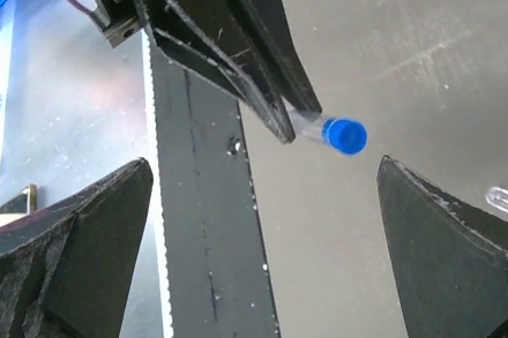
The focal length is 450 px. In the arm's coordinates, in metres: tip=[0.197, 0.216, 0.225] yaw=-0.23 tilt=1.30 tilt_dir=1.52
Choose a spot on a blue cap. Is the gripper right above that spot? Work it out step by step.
Blue cap: at (346, 135)
Spot straight below the gripper: (434, 232)
Gap right in the picture ≈ 0.019 m (as if seen from straight overhead; perspective puts the point's pixel left of the landing spot)
Gap up in the picture ≈ 0.017 m
Picture right, in the arm's axes = (cos(yaw), sin(yaw)) = (cos(-0.23), sin(-0.23)) = (0.974, -0.228)
Picture up, in the arm's axes = (-sin(yaw), cos(yaw)) = (0.228, 0.974)
Move = gap right × picture right + gap up × picture up = 0.019 × (0.974, -0.228) + 0.017 × (0.228, 0.974) = (0.022, 0.012) m
Target = tip + move = (0.197, 0.216) + (0.022, 0.012) = (0.219, 0.228) m
Length of the move = √(0.022² + 0.012²) = 0.025 m
Lined up (within 0.02 m)? 0.025 ≥ 0.02, so no
